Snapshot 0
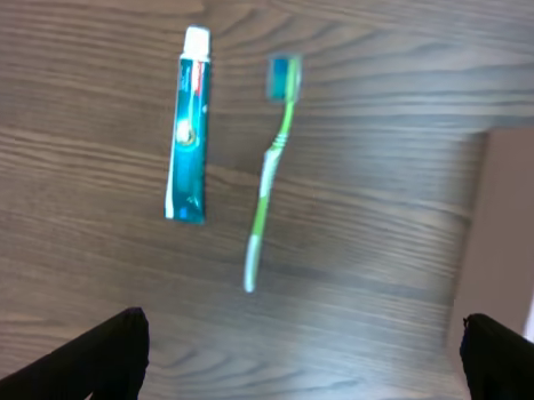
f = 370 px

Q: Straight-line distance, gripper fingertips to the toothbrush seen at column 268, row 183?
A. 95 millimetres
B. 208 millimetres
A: B
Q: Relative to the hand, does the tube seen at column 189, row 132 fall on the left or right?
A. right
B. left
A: B
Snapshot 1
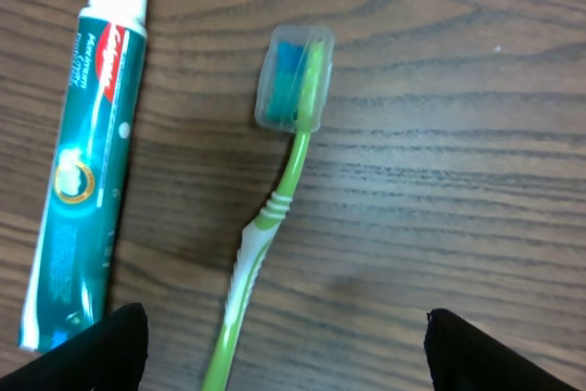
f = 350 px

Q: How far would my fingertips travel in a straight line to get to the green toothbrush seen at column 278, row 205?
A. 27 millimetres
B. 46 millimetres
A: B
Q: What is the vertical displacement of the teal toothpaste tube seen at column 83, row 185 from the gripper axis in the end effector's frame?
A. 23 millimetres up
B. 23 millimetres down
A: A
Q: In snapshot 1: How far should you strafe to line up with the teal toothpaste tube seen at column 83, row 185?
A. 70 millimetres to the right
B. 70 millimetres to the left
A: B
